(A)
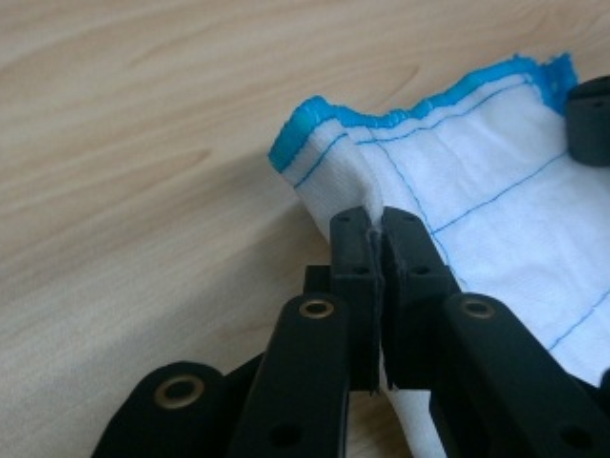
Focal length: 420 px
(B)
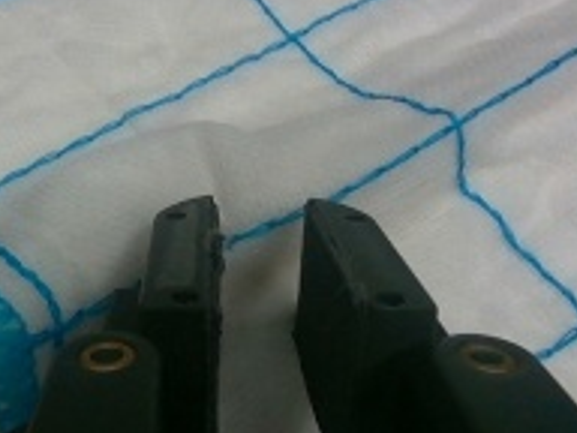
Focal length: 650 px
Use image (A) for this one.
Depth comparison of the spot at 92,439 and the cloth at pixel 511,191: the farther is the cloth at pixel 511,191.
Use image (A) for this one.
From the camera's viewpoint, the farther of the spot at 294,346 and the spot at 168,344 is the spot at 168,344.
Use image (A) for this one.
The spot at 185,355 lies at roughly 116 millimeters from the camera.
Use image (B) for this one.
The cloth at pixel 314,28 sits 150 millimeters from the camera.
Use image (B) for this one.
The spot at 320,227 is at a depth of 92 millimeters.
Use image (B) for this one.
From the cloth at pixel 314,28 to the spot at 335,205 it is 65 millimeters.
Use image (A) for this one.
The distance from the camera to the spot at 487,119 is 150 millimeters.
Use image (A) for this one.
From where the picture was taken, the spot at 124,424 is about 54 millimeters away.
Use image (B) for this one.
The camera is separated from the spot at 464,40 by 154 millimeters.
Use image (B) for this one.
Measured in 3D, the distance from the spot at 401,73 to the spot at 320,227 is 66 millimeters.
